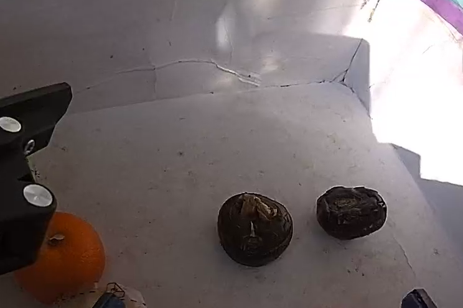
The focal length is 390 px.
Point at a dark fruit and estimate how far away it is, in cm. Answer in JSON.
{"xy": [254, 225], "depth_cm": 19.3}
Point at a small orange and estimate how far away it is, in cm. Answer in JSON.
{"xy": [70, 261], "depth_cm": 14.8}
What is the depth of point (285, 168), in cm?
24.8
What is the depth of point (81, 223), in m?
0.164
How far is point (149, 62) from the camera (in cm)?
23.6
